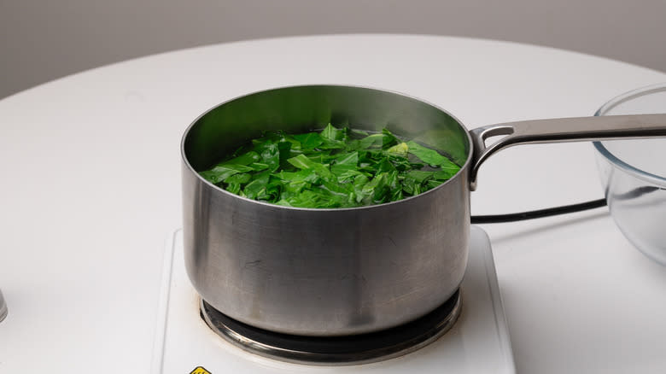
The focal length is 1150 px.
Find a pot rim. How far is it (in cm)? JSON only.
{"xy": [329, 209], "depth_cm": 68.8}
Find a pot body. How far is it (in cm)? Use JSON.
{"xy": [323, 242], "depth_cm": 69.7}
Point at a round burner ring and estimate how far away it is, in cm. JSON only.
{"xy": [335, 343], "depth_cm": 75.5}
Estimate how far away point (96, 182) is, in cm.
102.9
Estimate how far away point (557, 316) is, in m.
0.845
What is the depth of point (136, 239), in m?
0.939
